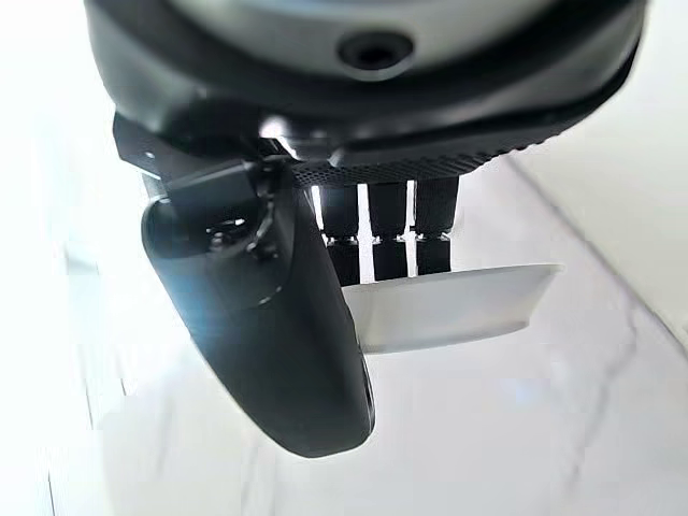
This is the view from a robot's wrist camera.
Question: Straight-line distance, point <201, 309> to point <299, 362>? (Unit: millimeters) No need to be exact. Tell me briefly.
Answer: Around 23 millimeters.

Question: For point <264, 316> and point <146, 410>, whose distance to the camera is larger? Tell me briefly.
Answer: point <146, 410>

Question: How far from the camera would you say point <201, 309> is? (Unit: millimeters) No need to be exact. Tell me briefly.
Answer: Roughly 62 millimeters from the viewpoint.

Question: What distance separates point <285, 220> from the camera? (Unit: millimeters) No need to be exact. Tell me briefly.
Answer: 59 millimeters or so.

